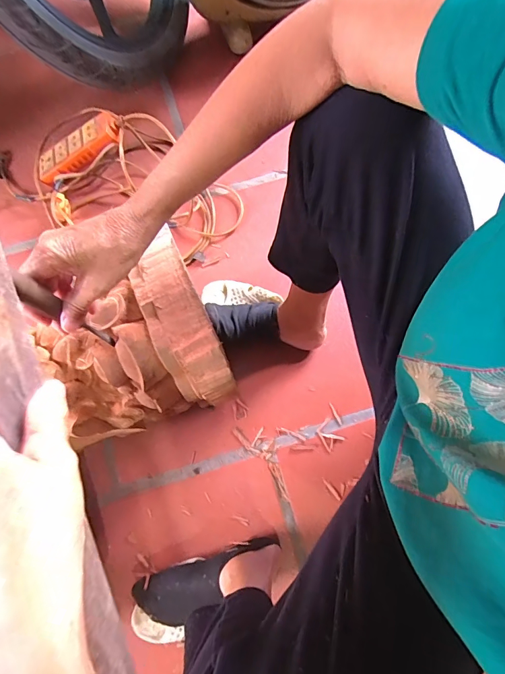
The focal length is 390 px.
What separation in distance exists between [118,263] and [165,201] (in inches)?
2.62

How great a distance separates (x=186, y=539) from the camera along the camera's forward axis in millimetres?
624

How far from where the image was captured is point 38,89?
822 mm

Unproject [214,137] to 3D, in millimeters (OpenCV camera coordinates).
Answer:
(-30, -159, 307)

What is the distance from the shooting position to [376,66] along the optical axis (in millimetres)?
256

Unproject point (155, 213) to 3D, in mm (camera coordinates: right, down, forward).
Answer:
(-82, -104, 325)

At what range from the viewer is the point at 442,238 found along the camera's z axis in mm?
356

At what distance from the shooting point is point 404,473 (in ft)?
1.113

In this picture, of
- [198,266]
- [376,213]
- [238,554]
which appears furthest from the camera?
[198,266]

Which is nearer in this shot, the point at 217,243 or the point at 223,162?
the point at 223,162

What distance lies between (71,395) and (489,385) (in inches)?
16.37

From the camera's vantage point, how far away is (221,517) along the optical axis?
63.6cm

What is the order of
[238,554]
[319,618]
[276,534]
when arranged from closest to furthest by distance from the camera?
[319,618]
[238,554]
[276,534]

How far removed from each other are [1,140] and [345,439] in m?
0.924

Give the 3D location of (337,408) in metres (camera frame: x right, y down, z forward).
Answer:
(0.151, 0.127, 0.685)

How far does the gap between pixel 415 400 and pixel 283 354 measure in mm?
375

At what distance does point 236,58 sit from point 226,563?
3.243 ft

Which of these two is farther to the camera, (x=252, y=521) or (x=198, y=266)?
(x=198, y=266)

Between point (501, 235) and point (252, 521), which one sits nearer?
point (501, 235)

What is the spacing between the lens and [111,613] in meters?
0.215

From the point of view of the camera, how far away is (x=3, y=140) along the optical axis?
32.18 inches

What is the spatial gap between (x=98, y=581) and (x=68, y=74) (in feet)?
2.586

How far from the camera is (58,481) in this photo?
0.199 meters
